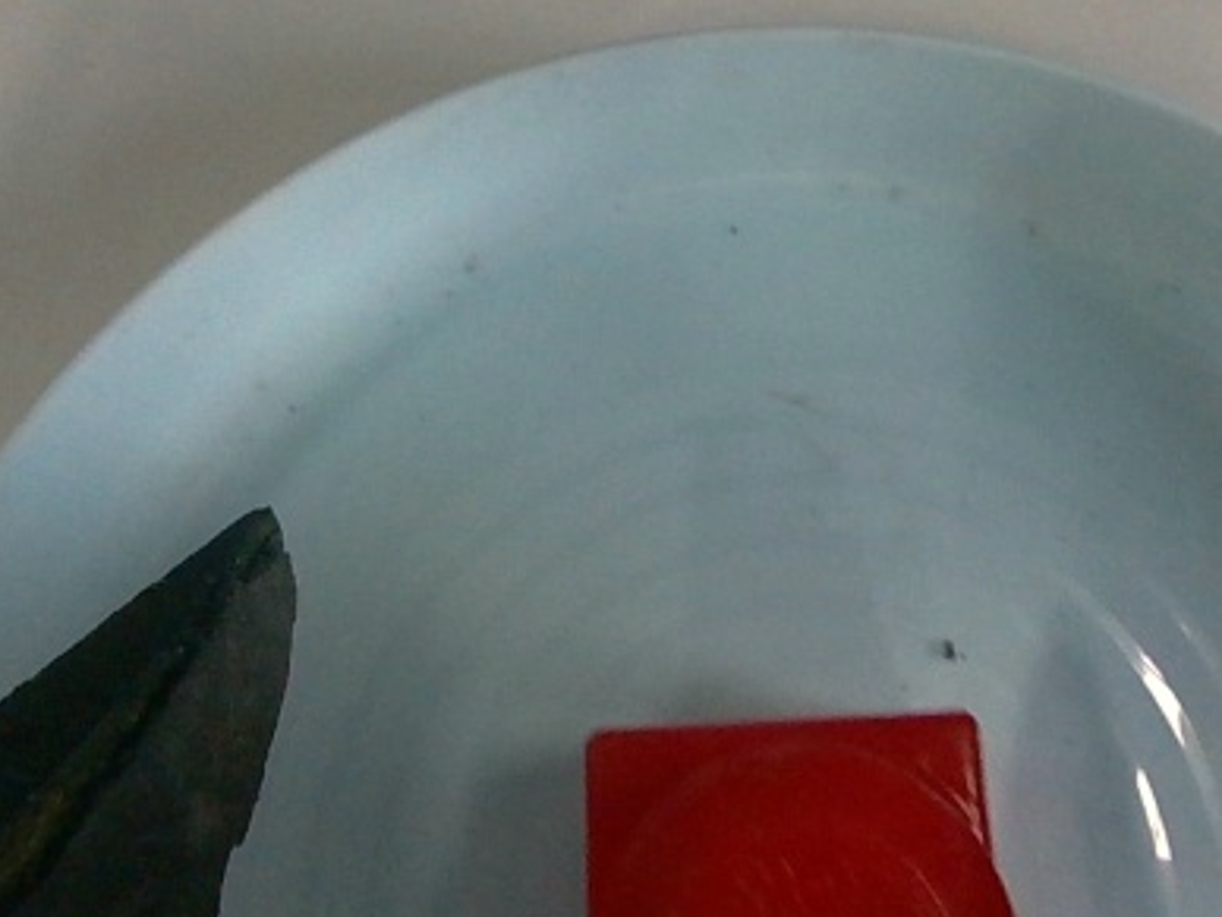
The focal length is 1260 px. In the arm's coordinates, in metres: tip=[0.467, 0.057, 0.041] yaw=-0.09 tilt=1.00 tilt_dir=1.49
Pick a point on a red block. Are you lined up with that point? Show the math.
Red block: at (801, 858)
Where the gripper would land, going straight down: (793, 642)
Gap right in the image ~ -0.003 m
Gap up in the image ~ -0.022 m
Image right, in the arm's axes = (cos(yaw), sin(yaw)) = (cos(-0.09), sin(-0.09)) = (0.996, -0.090)
Image up, in the arm's axes = (-sin(yaw), cos(yaw)) = (0.090, 0.996)
Move = gap right * image right + gap up * image up = -0.003 * (0.996, -0.090) + (-0.022) * (0.090, 0.996) = (-0.005, -0.022) m
Target = tip + move = (0.467, 0.057) + (-0.005, -0.022) = (0.462, 0.035) m
Distance to move = sqrt((-0.005)**2 + (-0.022)**2) = 0.023 m
Lined up (within 0.02 m)? 0.023 >= 0.02, so no
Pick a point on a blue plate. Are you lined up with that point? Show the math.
Blue plate: at (773, 313)
Where the gripper would land, going straight down: (793, 642)
Gap right in the image ~ -0.002 m
Gap up in the image ~ 0.037 m
Image right, in the arm's axes = (cos(yaw), sin(yaw)) = (cos(-0.09), sin(-0.09)) = (0.996, -0.090)
Image up, in the arm's axes = (-sin(yaw), cos(yaw)) = (0.090, 0.996)
Move = gap right * image right + gap up * image up = -0.002 * (0.996, -0.090) + 0.037 * (0.090, 0.996) = (0.001, 0.037) m
Target = tip + move = (0.467, 0.057) + (0.001, 0.037) = (0.468, 0.094) m
Distance to move = sqrt(0.001**2 + 0.037**2) = 0.037 m
Lined up (within 0.02 m)? 0.037 >= 0.02, so no
